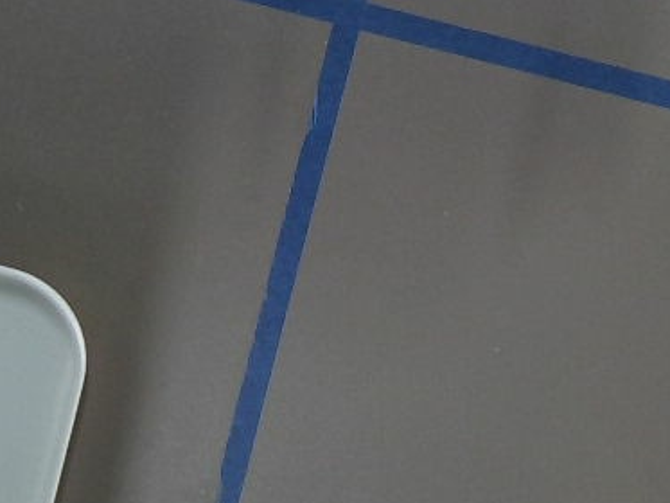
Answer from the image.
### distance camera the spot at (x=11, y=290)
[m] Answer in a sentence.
Measured from the camera, the spot at (x=11, y=290) is 0.299 m away.

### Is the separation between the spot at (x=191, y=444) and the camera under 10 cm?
no

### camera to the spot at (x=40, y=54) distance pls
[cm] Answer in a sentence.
The camera is separated from the spot at (x=40, y=54) by 29.6 cm.

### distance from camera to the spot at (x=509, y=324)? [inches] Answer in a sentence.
From the viewpoint of this photo, the spot at (x=509, y=324) is 12.5 in away.

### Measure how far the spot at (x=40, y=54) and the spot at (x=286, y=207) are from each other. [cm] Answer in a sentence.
Going straight from the spot at (x=40, y=54) to the spot at (x=286, y=207) covers 10.5 cm.

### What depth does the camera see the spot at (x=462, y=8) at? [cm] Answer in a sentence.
The distance between the lens and the spot at (x=462, y=8) is 30.5 cm.

